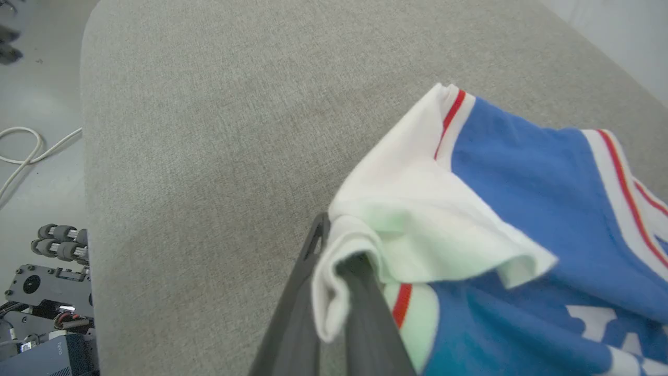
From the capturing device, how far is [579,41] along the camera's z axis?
223mm

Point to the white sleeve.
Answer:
(417, 209)

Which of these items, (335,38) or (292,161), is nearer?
(292,161)

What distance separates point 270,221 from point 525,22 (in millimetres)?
286

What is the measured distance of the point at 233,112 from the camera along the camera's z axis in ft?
0.55

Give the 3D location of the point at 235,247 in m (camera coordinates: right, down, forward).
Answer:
(-0.049, 0.032, 0.133)

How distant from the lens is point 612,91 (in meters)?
0.19

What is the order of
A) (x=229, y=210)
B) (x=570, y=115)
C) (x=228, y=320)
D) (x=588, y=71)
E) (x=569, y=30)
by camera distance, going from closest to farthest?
1. (x=228, y=320)
2. (x=229, y=210)
3. (x=570, y=115)
4. (x=588, y=71)
5. (x=569, y=30)

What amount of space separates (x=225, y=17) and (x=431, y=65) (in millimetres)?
176

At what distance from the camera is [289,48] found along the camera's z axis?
0.623 ft

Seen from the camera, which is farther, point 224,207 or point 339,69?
point 339,69

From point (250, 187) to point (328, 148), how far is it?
50 millimetres

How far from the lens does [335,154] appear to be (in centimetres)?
14.9

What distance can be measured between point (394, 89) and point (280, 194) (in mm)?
102

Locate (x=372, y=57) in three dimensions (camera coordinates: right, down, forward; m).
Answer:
(0.030, -0.093, 0.185)

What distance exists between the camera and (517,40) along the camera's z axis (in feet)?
0.69

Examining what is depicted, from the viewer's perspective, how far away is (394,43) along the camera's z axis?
19.4 centimetres

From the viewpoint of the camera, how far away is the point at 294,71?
0.18 m
